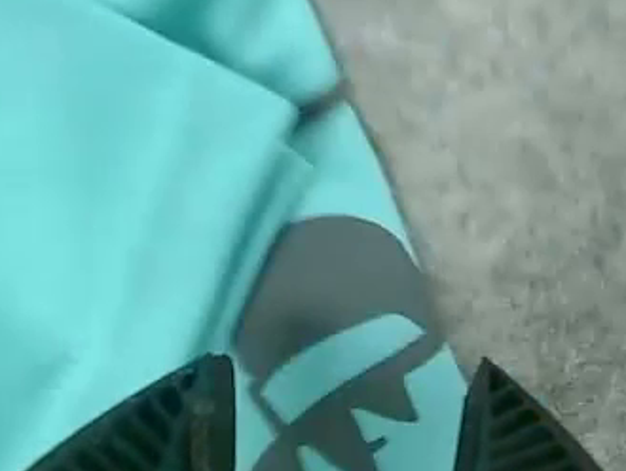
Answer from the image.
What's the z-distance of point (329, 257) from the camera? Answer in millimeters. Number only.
158
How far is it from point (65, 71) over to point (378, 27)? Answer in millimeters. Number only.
55
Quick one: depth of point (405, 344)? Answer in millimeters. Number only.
164
